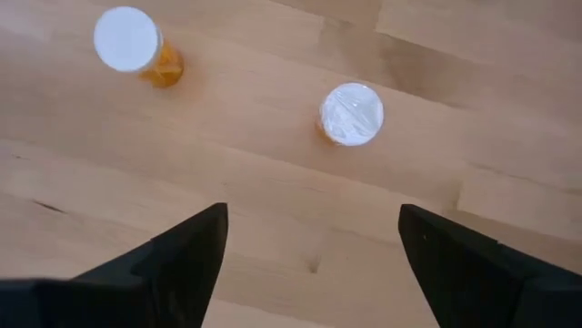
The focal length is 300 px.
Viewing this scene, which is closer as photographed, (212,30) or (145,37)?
(145,37)

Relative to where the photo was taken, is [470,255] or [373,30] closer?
[470,255]

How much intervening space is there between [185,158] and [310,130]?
0.120 metres

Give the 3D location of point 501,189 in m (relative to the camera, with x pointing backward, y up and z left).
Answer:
(-0.283, -0.024, -0.205)

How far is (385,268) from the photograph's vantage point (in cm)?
28.3

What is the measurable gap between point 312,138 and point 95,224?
22.1cm

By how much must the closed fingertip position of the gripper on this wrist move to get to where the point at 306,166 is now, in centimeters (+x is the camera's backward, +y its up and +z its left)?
(-17.0, 1.7, -0.4)

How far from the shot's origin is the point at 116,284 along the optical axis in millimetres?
51

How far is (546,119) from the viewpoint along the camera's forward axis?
0.283m

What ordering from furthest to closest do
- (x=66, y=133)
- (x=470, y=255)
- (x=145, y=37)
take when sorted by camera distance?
(x=66, y=133) → (x=145, y=37) → (x=470, y=255)

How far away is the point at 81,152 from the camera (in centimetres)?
27.3

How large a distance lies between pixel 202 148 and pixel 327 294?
18.4cm

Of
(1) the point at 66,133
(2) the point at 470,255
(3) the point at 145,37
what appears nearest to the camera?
(2) the point at 470,255

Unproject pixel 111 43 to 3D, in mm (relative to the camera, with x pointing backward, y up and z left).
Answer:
(-208, 86, 129)

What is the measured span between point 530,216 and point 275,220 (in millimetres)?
249

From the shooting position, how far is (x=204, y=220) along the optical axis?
88 millimetres

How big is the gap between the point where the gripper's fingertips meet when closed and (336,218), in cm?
17.8

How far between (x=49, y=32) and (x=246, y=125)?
201 millimetres

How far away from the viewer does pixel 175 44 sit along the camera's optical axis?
273 millimetres

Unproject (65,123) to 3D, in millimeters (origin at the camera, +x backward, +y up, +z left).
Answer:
(-272, 38, 212)

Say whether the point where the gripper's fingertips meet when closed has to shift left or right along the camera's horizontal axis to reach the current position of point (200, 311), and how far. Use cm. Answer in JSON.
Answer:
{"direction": "left", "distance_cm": 3.6}

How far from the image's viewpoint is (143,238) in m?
0.277

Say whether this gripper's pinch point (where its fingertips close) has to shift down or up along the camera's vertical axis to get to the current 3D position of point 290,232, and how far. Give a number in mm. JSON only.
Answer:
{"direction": "down", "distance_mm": 47}

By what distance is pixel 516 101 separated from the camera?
11.08 inches

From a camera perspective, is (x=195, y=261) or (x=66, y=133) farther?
(x=66, y=133)

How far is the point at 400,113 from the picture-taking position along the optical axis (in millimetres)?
280

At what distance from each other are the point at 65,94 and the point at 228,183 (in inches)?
6.85
